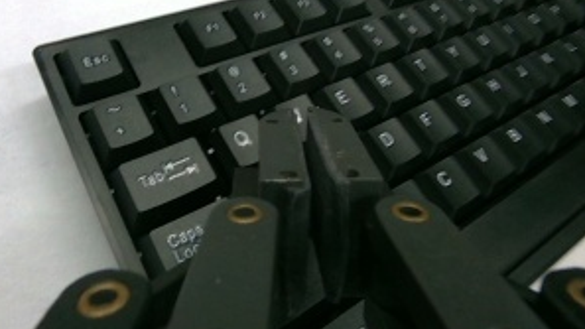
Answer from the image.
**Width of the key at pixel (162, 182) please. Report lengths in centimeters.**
Roughly 2.5 cm.

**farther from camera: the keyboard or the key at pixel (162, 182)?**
That would be the keyboard.

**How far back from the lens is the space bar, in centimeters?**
It's about 13.5 cm away.

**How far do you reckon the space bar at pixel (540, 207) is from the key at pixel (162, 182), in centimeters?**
Approximately 11.7 cm.

